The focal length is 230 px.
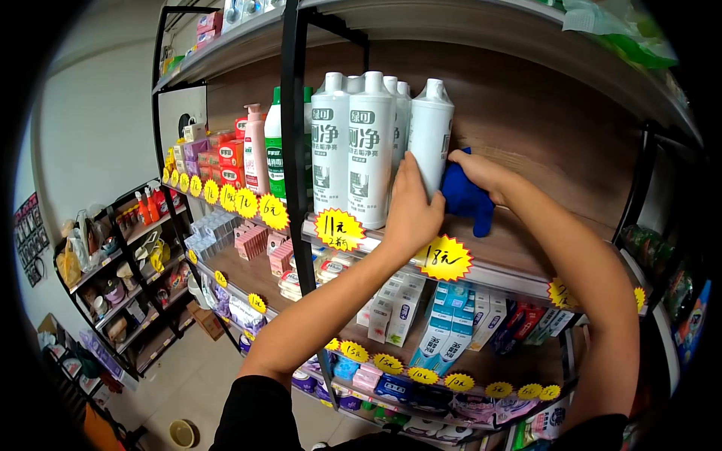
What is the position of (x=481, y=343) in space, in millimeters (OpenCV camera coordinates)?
(361, 383, 587)

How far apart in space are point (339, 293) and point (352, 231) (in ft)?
0.477

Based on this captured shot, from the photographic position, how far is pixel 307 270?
522mm

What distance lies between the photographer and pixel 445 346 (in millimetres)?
458

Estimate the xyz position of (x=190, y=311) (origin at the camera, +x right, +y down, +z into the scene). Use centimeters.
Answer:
(-164.6, 83.9, 156.4)

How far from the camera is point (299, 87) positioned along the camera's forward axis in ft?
1.115

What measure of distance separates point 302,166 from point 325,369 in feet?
2.682

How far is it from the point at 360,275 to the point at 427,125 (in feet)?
0.826

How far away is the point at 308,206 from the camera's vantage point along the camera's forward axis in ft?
1.488

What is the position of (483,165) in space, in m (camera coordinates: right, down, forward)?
(0.170, -0.082, 0.299)

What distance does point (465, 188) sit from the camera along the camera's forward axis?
0.338 metres

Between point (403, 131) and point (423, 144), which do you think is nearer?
point (423, 144)

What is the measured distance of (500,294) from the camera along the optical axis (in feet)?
1.856

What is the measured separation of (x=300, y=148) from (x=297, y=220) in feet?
0.461

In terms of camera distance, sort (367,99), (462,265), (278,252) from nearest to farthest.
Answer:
(367,99)
(462,265)
(278,252)

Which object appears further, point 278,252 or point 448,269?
point 278,252

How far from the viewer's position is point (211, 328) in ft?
5.000

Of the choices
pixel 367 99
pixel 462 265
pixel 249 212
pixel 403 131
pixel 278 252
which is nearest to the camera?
pixel 367 99

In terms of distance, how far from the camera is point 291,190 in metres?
0.412

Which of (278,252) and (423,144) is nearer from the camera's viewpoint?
(423,144)

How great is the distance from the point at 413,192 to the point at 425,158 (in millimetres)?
85

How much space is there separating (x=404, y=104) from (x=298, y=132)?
0.192 m

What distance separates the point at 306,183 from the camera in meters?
0.435
